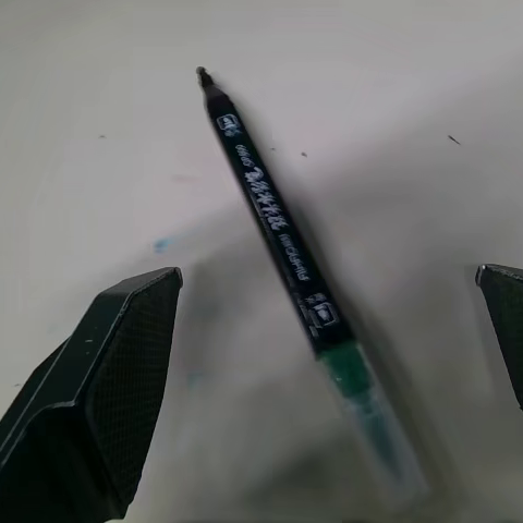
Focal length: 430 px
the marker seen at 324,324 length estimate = 135 mm.
